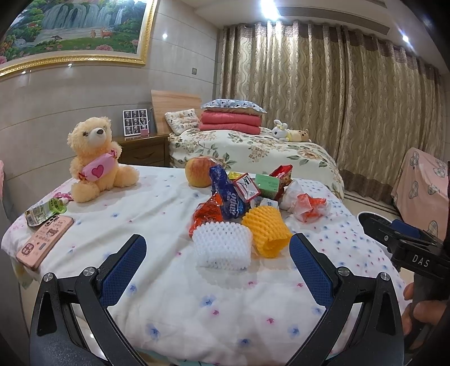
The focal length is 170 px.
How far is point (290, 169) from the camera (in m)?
0.362
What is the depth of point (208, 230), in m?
0.227
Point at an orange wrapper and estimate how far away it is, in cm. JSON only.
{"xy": [207, 212], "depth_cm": 28.2}
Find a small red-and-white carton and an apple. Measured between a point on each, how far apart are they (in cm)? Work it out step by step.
Small red-and-white carton: pixel (247, 188), depth ≈ 30.9 cm
Apple: pixel (198, 172), depth ≈ 42.3 cm
Difference across the image ≈ 10.7 cm
Depth difference = 42.3 - 30.9 = 11.4 cm
Total distance = sqrt(difference across the image^2 + depth difference^2) = sqrt(10.7^2 + 11.4^2) = 15.6 cm
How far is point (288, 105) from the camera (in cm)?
188.4
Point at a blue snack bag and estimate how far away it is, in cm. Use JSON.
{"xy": [227, 197], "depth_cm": 30.7}
